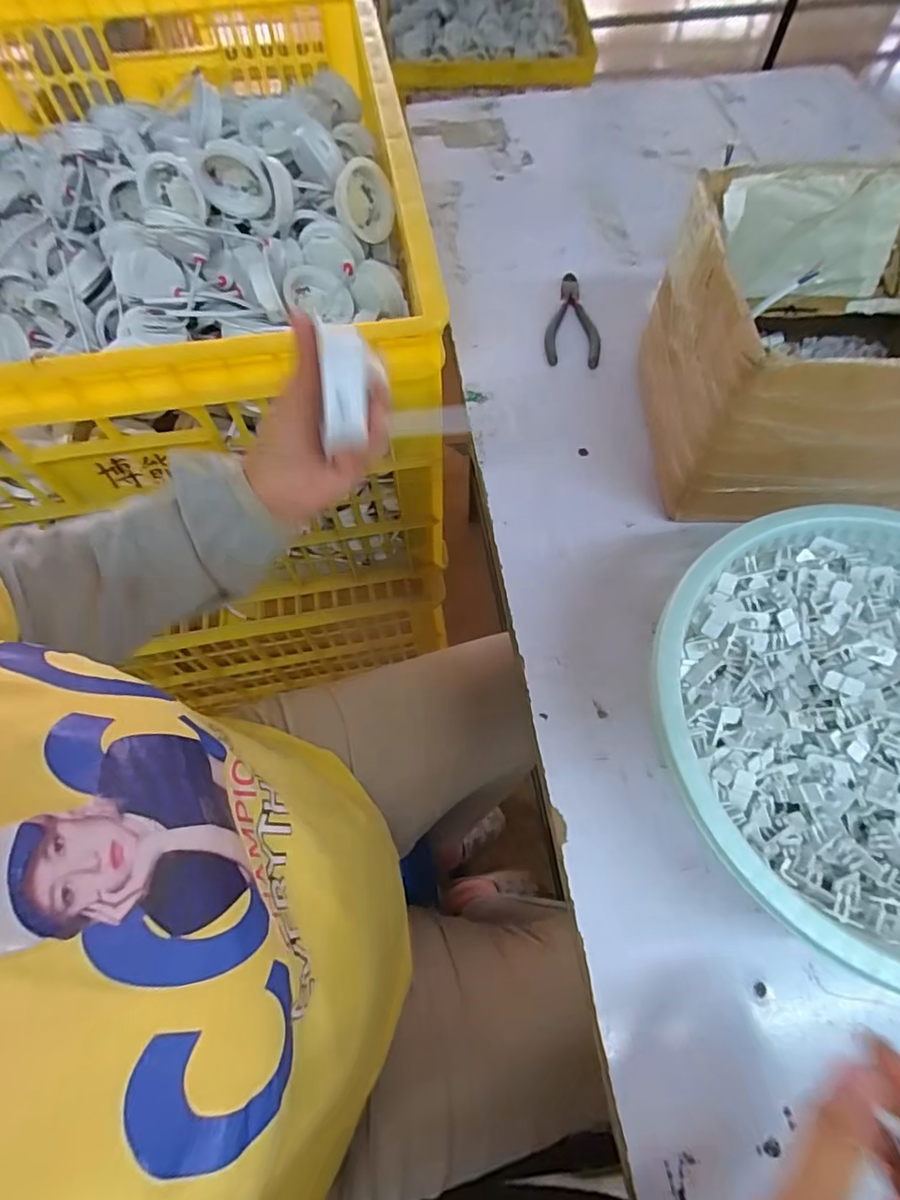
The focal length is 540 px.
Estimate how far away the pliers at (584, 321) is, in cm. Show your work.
Edges: (563, 276), (556, 365)
Actual span across the line of sight ≈ 8.6 cm
Apparent span = √((563 − 556)² + (365 − 276)²) = 89 px
Distance = focal length × actual span / apparent span = 540 × 8.6 / 89 = 52.2 cm
